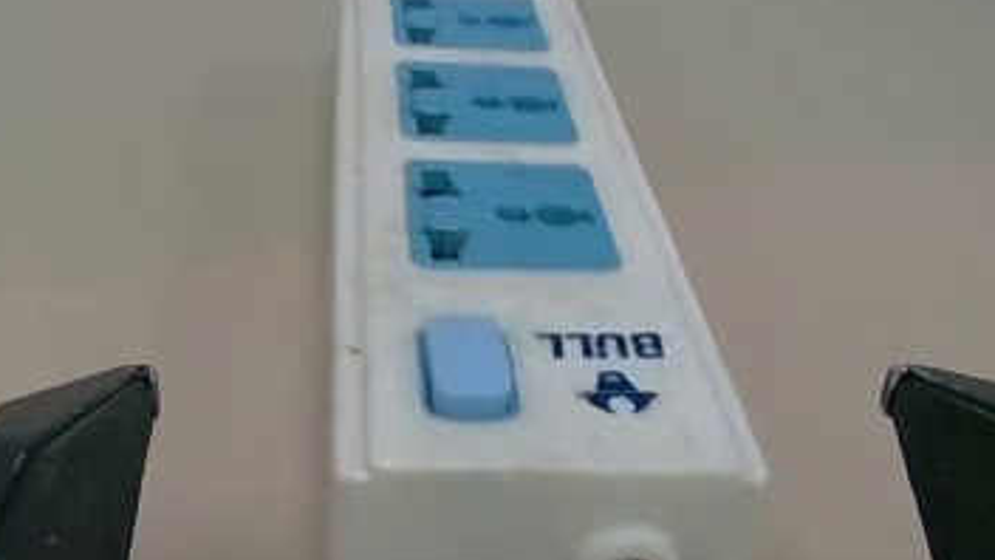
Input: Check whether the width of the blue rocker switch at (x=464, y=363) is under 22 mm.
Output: yes
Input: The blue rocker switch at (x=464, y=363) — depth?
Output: 15.2 cm
